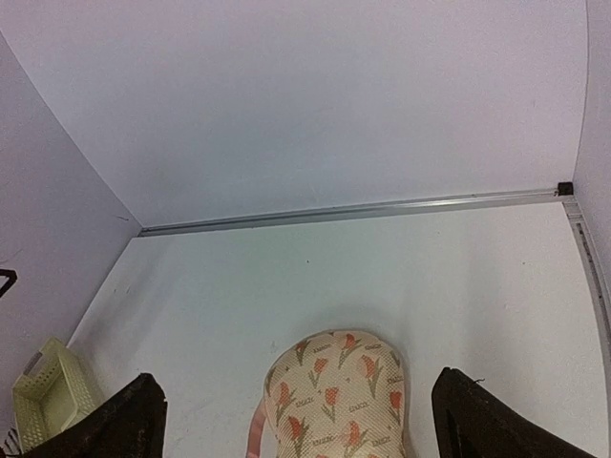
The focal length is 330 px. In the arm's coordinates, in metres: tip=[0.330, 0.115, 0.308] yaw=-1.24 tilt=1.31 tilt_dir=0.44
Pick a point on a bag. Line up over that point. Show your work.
Bag: pixel (331, 403)
Going straight down, the gripper lands: below the picture
Offset right in the picture: about -0.067 m
Offset up in the picture: about 0.082 m
Picture right, in the arm's axes = (cos(yaw), sin(yaw)) = (cos(-1.24), sin(-1.24)) = (0.325, -0.946)
Picture up, in the arm's axes = (-sin(yaw), cos(yaw)) = (0.946, 0.325)
Move = offset right * picture right + offset up * picture up = -0.067 * (0.325, -0.946) + 0.082 * (0.946, 0.325) = (0.056, 0.090) m
Goal = tip + move = (0.330, 0.115) + (0.056, 0.090) = (0.386, 0.205) m
Length of the move = sqrt(0.056^2 + 0.090^2) = 0.106 m
Lined up to begin with (within 0.02 m)? 0.106 >= 0.02, so no
